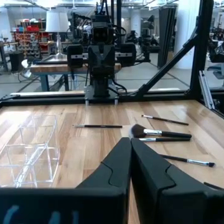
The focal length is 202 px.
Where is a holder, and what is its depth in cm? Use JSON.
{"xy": [30, 156], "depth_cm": 42.8}
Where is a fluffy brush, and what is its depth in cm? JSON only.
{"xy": [147, 131], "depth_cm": 50.8}
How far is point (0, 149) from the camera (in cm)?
45.6
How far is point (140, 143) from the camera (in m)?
0.10
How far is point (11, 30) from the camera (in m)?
4.62
